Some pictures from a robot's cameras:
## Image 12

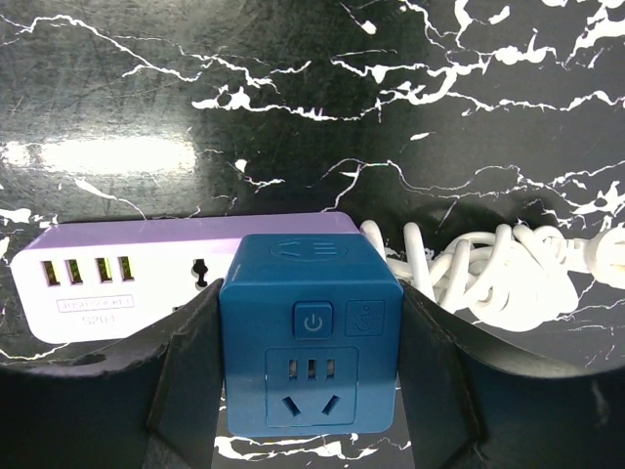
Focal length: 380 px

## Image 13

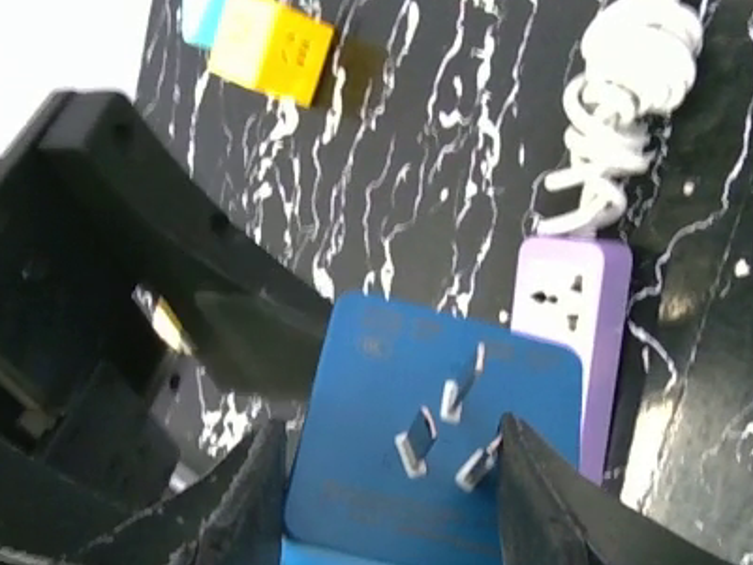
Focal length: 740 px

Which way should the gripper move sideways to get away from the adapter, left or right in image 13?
left
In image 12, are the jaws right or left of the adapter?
right
